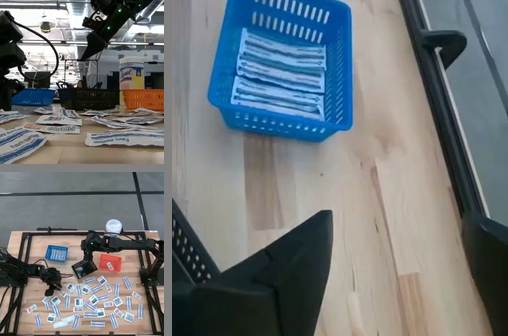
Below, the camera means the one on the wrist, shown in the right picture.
Query: To line the tool tip up with the bright blue basket at 282,70, do you move up or down in the image? Use a full sentence.
Result: To point right at the bright blue basket at 282,70, the image-frame shift for the gripper is up.
Query: In the approach direction, what's the distance between the fingertips and the bright blue basket at 282,70? A rough figure will do. Use a full sentence.
Result: The approach-axis offset between the TCP and the bright blue basket at 282,70 is 241 millimeters.
Query: How far left/right must the TCP travel to sit in line with the bright blue basket at 282,70? A rough figure will do. Use a full sentence.
Result: The sideways correction needed to align the end effector with the bright blue basket at 282,70 is 103 millimeters to the left.
